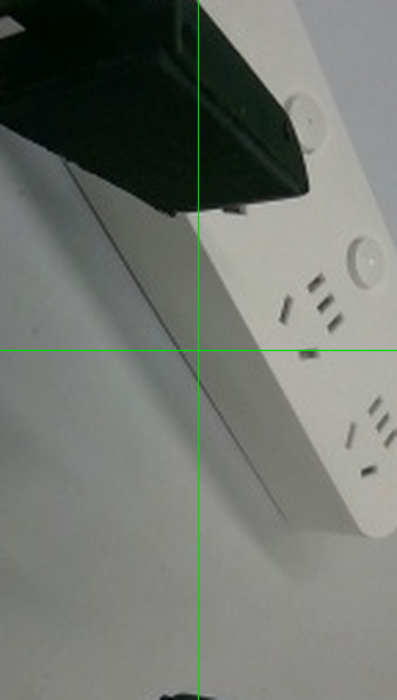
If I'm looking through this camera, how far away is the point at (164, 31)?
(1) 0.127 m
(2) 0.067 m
2
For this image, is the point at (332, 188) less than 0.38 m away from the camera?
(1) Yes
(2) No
1
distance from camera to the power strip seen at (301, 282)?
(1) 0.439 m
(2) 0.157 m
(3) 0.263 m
2
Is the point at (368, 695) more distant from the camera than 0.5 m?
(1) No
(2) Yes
1
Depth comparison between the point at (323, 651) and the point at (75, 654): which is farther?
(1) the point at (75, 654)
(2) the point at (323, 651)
2
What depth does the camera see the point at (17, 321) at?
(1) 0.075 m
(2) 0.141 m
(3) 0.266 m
2
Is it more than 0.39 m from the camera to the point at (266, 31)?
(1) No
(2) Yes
1
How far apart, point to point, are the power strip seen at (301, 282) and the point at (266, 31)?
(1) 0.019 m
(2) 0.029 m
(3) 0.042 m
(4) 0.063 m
4
